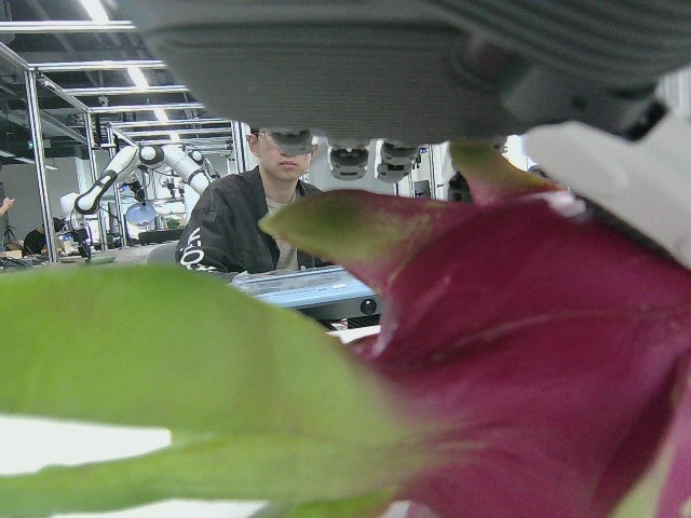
[request] How much distance separates the camera from pixel (401,116)? Use a full sentence.
[reply] Pixel (401,116) lies at roughly 0.089 m from the camera.
[request] what is distance between pixel (593,148) and pixel (569,208)
Use a full sentence.
[reply] Pixel (593,148) and pixel (569,208) sit about 0.020 m from each other.
[request] Let me know the depth of pixel (339,37). Use a full sentence.
[reply] The camera's distance to pixel (339,37) comes out to 0.073 m.
[request] If I'm looking through this camera, how far away is pixel (593,148)? Use a full sentence.
[reply] From where the picture was taken, pixel (593,148) is about 0.078 m away.
[request] Say how far pixel (638,155) is from pixel (662,140). Use a full sentence.
[reply] Measured in 3D, the distance from pixel (638,155) to pixel (662,140) is 0.004 m.
